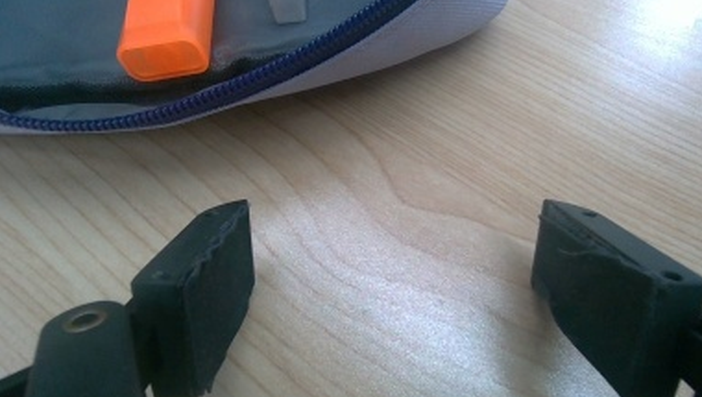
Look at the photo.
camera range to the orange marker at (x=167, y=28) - 0.11 metres
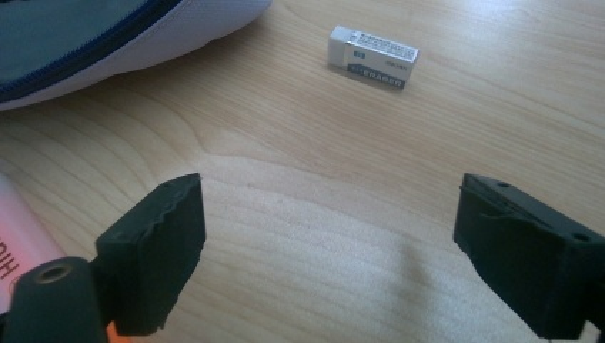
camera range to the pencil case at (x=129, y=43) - 0.12 metres
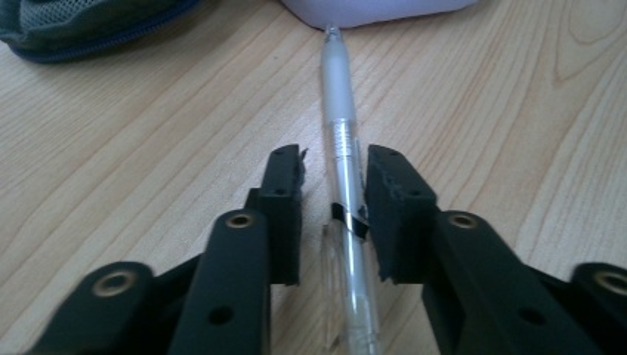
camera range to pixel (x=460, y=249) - 0.06 metres
